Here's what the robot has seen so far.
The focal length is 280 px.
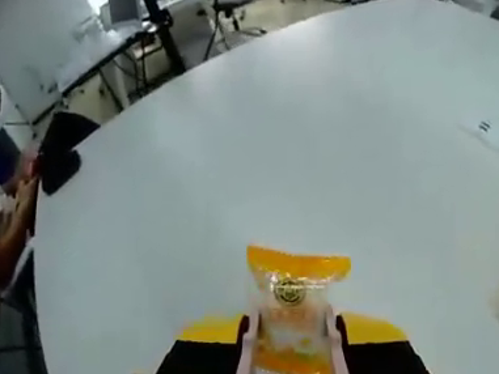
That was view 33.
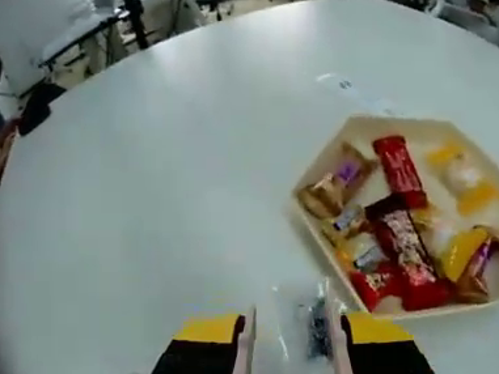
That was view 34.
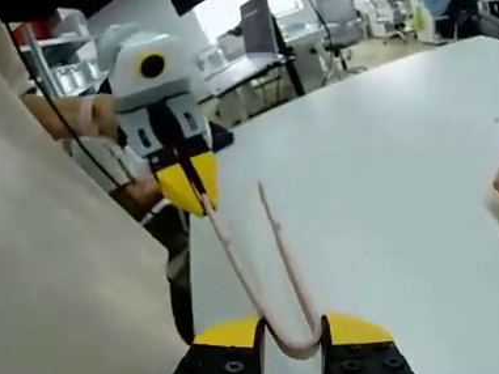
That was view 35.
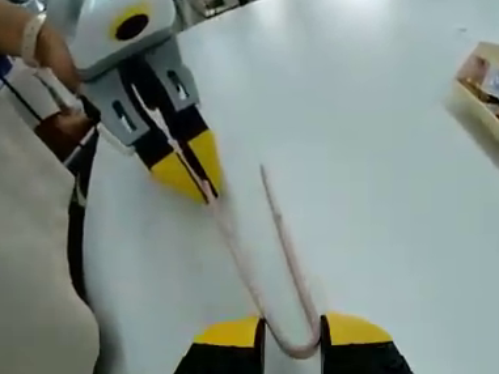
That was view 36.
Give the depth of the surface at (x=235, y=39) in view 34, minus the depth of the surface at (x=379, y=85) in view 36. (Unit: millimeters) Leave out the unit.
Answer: 281
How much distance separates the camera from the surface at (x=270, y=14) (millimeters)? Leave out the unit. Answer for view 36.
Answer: 502
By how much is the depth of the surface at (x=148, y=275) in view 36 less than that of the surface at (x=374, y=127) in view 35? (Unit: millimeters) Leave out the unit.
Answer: 283
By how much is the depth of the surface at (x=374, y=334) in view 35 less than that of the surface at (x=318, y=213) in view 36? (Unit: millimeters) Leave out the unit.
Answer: 114
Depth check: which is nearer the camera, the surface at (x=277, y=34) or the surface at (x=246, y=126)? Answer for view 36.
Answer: surface at (x=246, y=126)
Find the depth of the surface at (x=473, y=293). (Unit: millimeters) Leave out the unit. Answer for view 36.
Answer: 118
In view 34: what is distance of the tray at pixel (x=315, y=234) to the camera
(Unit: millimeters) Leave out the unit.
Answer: 188
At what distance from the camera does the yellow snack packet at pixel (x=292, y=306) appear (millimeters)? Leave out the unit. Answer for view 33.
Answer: 114
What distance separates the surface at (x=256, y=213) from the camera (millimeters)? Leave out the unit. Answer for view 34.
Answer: 247
